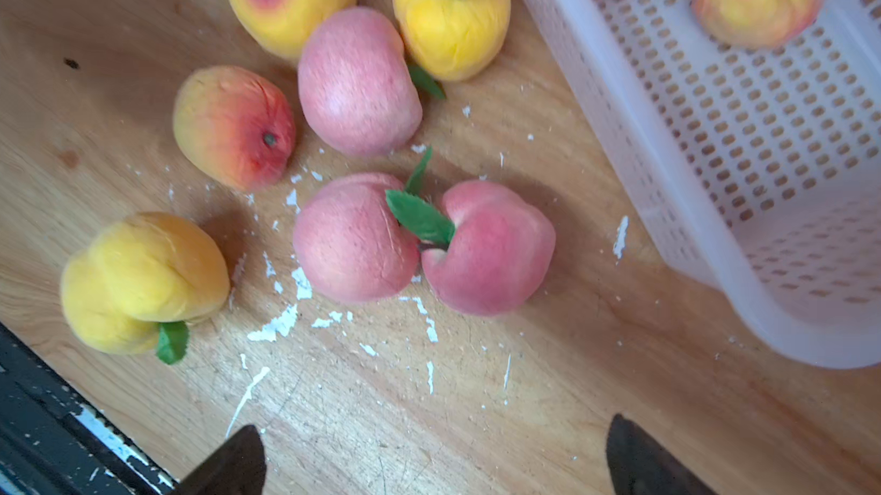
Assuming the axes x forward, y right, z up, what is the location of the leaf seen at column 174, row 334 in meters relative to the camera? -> (0.207, -0.151, -0.052)
